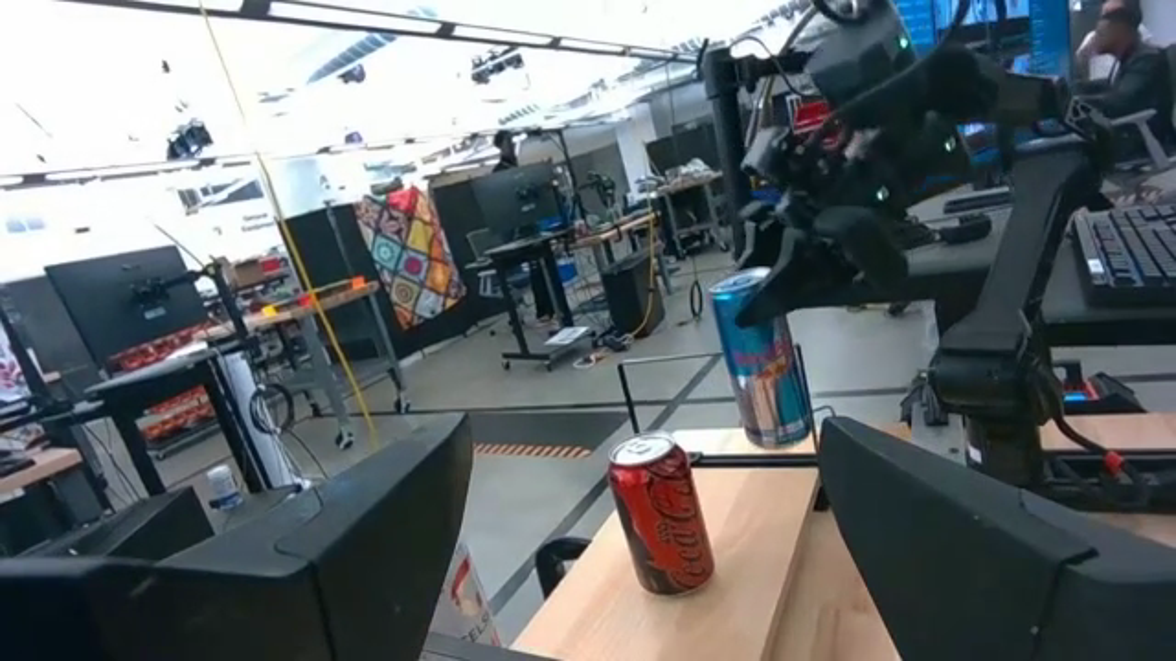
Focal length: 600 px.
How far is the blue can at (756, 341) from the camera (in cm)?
50.5
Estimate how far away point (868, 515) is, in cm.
9.1
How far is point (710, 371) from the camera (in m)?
3.587
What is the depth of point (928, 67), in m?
0.411
